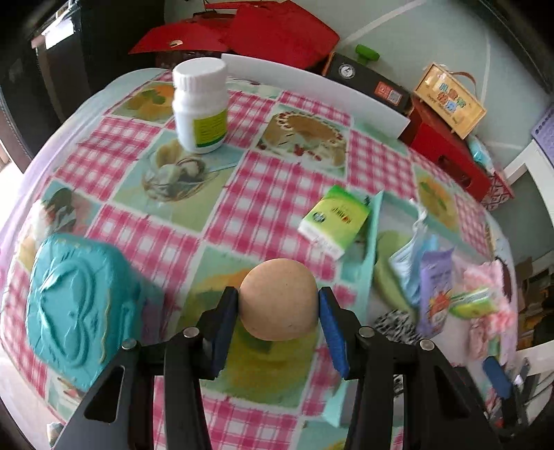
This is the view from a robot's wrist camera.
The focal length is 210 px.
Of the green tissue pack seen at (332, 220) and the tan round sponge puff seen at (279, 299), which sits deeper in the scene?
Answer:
The green tissue pack.
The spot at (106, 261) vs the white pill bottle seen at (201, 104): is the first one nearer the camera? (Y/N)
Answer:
Y.
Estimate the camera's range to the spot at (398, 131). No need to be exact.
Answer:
About 344 mm.
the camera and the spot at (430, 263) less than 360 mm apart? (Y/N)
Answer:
Y.
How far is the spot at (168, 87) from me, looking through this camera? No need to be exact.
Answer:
About 258 mm.
